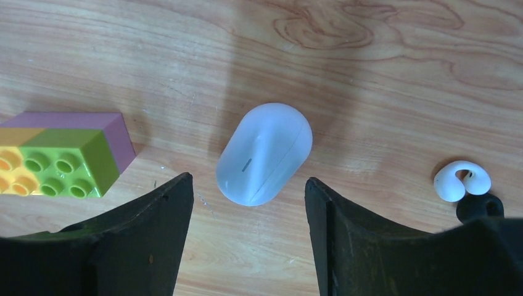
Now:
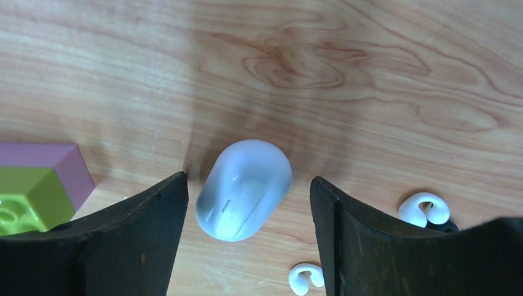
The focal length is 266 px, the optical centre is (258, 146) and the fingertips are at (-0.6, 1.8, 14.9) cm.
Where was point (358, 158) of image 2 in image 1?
[388, 122]
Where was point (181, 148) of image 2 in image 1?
[215, 115]
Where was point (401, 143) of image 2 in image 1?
[435, 106]
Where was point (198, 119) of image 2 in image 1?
[231, 85]
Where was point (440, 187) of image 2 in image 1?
[479, 155]
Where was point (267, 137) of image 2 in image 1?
[296, 101]
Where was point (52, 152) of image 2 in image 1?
[100, 119]
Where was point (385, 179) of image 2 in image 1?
[418, 146]
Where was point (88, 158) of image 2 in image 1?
[130, 127]
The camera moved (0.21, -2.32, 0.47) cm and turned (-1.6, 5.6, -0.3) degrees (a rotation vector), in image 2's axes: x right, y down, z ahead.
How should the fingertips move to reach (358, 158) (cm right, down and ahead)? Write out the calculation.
In image 1: (388, 122)
Lens distortion: small
Corrected for the turn = (388, 122) rotated by (1.6, -5.6, 0.3) degrees = (358, 116)
Disparity in y = 116 − 158 = -42 px
Pixels from centre = 116 − 146 = -30 px
Depth = (focal length × move down − pixels from centre × move ahead) ÷ disparity = (266 × (-2.32) − (-30) × 0.47) ÷ (-42) = (-617.12 − (-14.1)) ÷ (-42) = -603.02 ÷ (-42) = 14.4 cm
Right of the camera = (x − centre x) × depth ÷ focal length = (358 − 258) × 14.4 ÷ 266 = 5.4 cm
Down from the camera = (y − centre y) × depth ÷ focal length = (158 − 146) × 14.4 ÷ 266 = 0.6 cm
From the fingertips = (right, down, depth) − fingertips = (5.4, 0.6, 14.4) − (-0.6, 1.8, 14.9) = (6.0, -1.2, -0.5) cm
Between the fingers? no
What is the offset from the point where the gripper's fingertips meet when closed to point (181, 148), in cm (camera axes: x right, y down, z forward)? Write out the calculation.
In image 1: (215, 115)
Lens distortion: small
Corrected for the turn = (215, 115) rotated by (1.6, -5.6, 0.3) degrees = (188, 106)
Disparity in y = 106 − 148 = -42 px
Pixels from centre = 106 − 146 = -40 px
Depth = (focal length × move down − pixels from centre × move ahead) ÷ disparity = (266 × (-2.32) − (-40) × 0.47) ÷ (-42) = (-617.12 − (-18.8)) ÷ (-42) = -598.32 ÷ (-42) = 14.2 cm
Right of the camera = (x − centre x) × depth ÷ focal length = (181 − 258) × 14.2 ÷ 266 = -4.1 cm
Down from the camera = (y − centre y) × depth ÷ focal length = (148 − 146) × 14.2 ÷ 266 = 0.1 cm
From the fingertips = (right, down, depth) − fingertips = (-4.1, 0.1, 14.2) − (-0.6, 1.8, 14.9) = (-3.5, -1.7, -0.7) cm
Between the fingers? maybe
